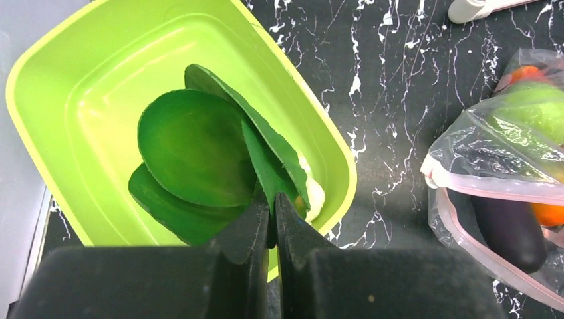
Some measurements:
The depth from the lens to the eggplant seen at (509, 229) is 10.6 inches.
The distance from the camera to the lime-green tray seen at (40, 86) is 12.8 inches.
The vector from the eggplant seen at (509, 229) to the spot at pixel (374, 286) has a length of 12.7 inches.
